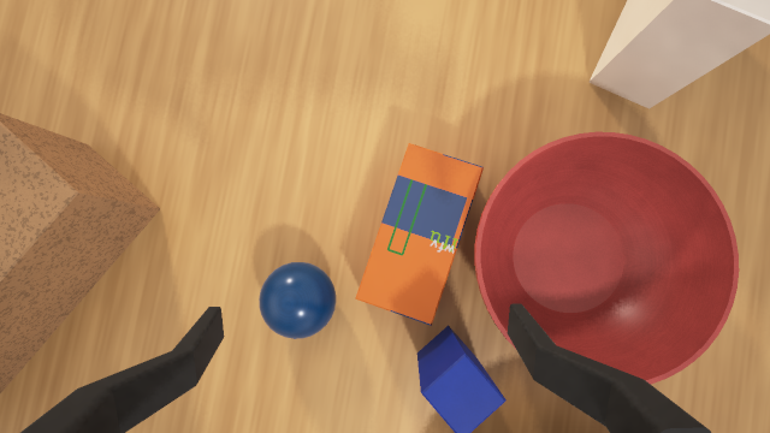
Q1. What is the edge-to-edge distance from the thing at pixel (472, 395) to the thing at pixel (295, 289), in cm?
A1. 5.4 cm.

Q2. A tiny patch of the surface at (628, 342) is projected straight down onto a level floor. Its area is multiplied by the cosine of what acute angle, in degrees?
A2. 57 deg.

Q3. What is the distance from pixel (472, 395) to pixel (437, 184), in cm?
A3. 10.7 cm.

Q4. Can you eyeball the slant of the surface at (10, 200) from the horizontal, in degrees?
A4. 0 deg.

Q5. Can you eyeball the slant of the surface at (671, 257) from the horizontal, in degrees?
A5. 55 deg.

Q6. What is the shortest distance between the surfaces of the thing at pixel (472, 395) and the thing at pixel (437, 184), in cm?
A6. 1.1 cm.

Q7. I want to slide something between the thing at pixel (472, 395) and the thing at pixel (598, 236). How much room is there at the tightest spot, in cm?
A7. 1.8 cm.

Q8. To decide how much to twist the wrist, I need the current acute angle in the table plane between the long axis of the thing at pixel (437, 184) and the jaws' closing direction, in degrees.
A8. 71 deg.

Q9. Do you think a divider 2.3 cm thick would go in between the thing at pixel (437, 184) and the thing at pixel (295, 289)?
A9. No.

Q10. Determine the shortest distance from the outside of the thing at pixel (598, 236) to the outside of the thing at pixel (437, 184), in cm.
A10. 0.7 cm.

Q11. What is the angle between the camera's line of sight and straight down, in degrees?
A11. 6 deg.

